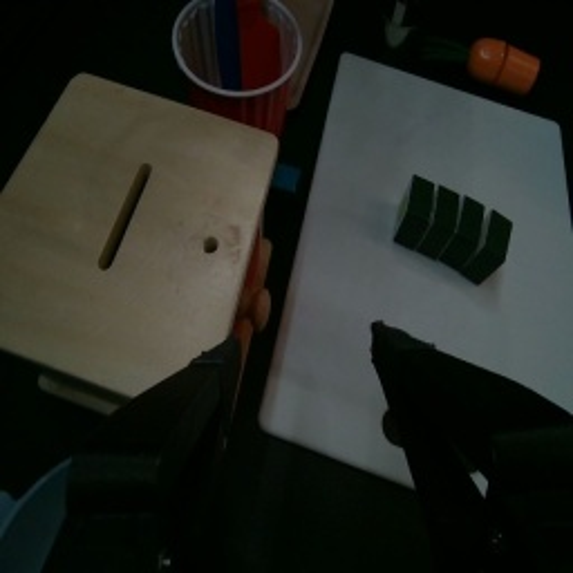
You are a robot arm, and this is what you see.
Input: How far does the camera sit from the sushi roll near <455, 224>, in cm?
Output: 29.1
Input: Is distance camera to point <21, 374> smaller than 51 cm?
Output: yes
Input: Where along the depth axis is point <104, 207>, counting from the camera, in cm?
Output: 19.8
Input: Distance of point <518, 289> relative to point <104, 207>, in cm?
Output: 34.2
